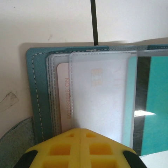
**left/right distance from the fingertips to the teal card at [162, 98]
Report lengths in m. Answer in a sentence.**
Compared with the fingertips, the teal card at [162, 98] sits off to the side by 0.069 m to the right.

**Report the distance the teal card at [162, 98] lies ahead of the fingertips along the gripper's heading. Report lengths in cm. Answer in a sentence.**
For the fingertips to be even with the teal card at [162, 98], the arm must advance 2.9 cm.

